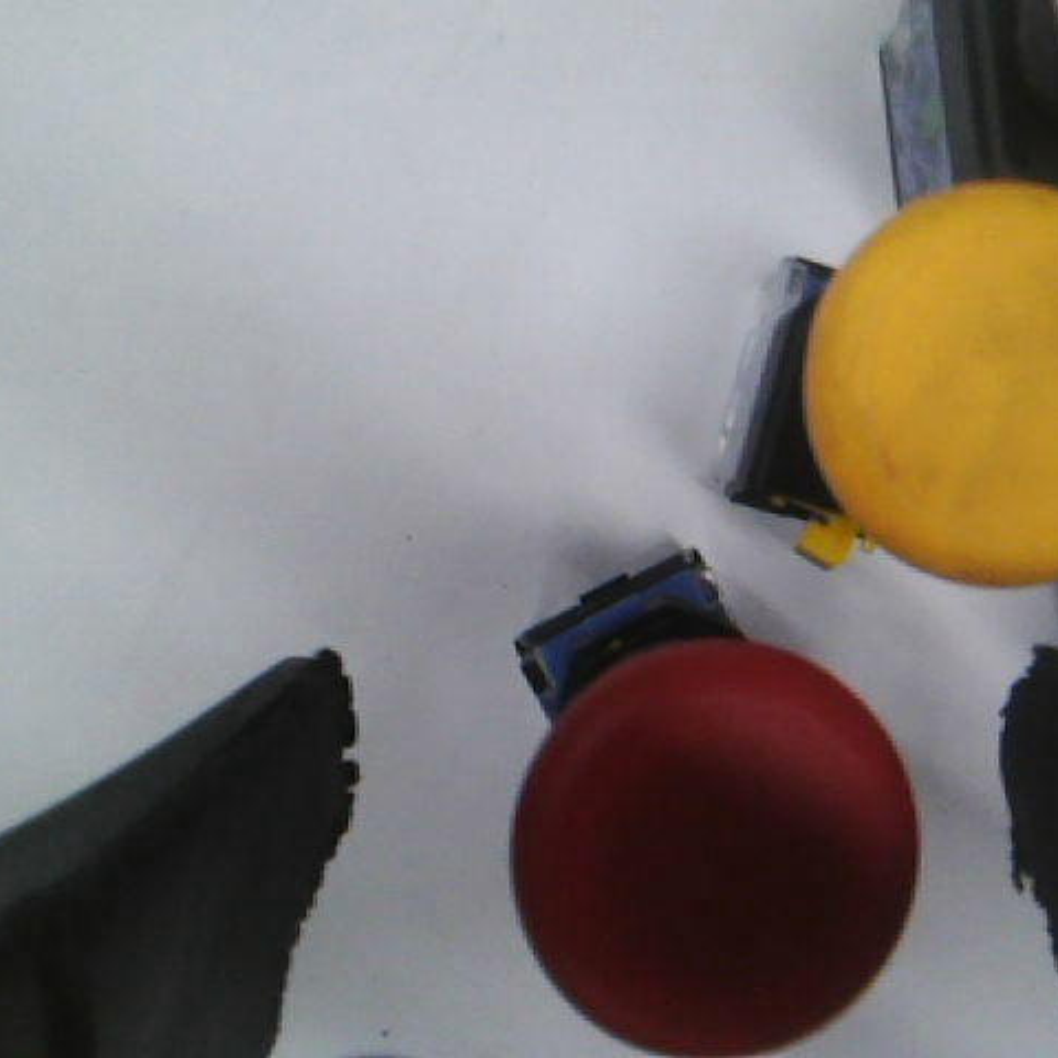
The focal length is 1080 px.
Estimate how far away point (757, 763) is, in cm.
10.1
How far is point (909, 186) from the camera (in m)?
0.172
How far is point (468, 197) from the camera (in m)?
0.172
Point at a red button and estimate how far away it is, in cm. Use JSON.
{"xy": [715, 836], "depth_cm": 10.0}
